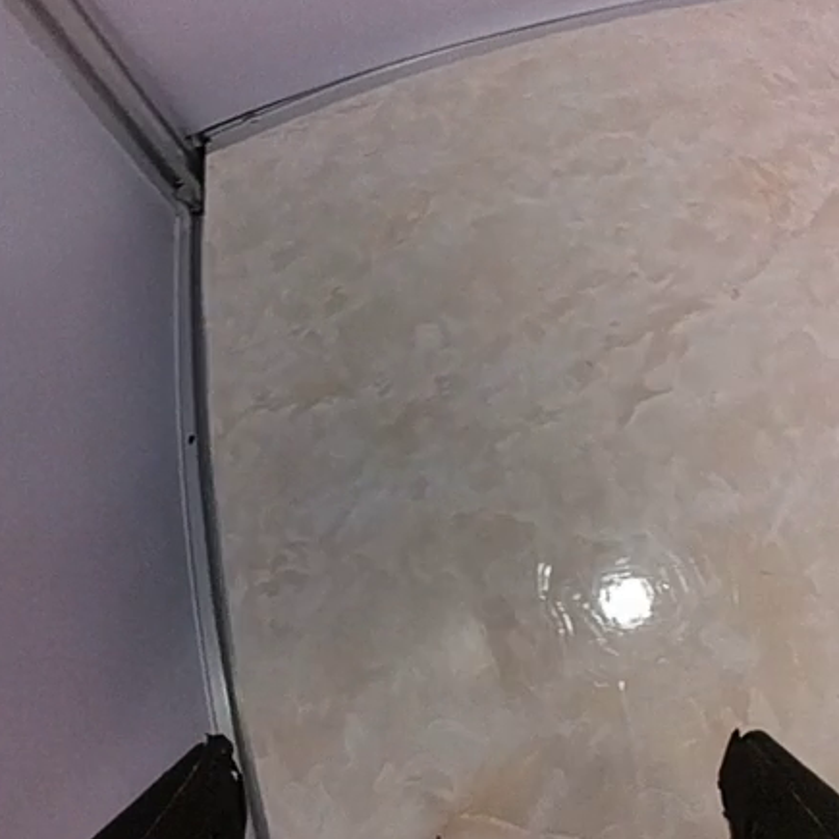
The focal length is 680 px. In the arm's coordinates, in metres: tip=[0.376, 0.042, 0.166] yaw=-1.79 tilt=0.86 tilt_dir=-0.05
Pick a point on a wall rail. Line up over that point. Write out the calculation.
Wall rail: at (195, 479)
Going straight down, the gripper lands at: (562, 731)
Error right in the image ≈ -0.187 m
Error up in the image ≈ 0.124 m
Image right, in the arm's axes = (cos(yaw), sin(yaw)) = (cos(-1.79), sin(-1.79)) = (-0.217, -0.976)
Image up, in the arm's axes = (-sin(yaw), cos(yaw)) = (0.976, -0.217)
Move = error right · image right + error up · image up = -0.187 · (-0.217, -0.976) + 0.124 · (0.976, -0.217) = (0.162, 0.156) m
New position = tip + move = (0.376, 0.042) + (0.162, 0.156) = (0.538, 0.198) m
Distance to move = √(0.162² + 0.156²) = 0.225 m
Already lined up (within 0.02 m)? 0.225 ≥ 0.02, so no
